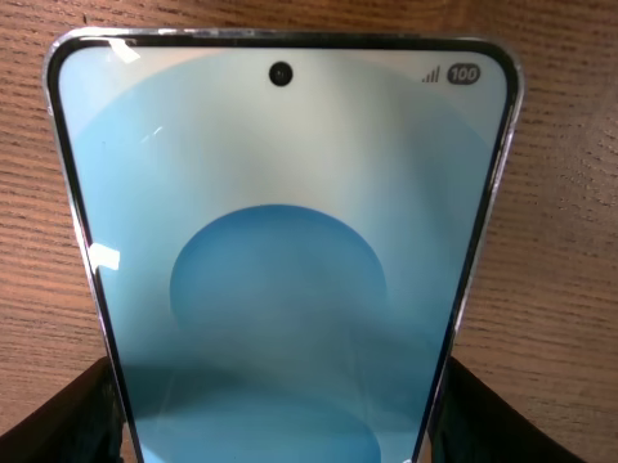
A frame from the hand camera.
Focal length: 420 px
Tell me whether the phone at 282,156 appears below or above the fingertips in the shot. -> The phone at 282,156 appears above the fingertips in the shot.
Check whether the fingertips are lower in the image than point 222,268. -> Yes.
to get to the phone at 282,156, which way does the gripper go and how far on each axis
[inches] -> The hand-frame displacement from the fingertips to the phone at 282,156 is 0.0 in to the right, 2.1 in up and 0.3 in back.
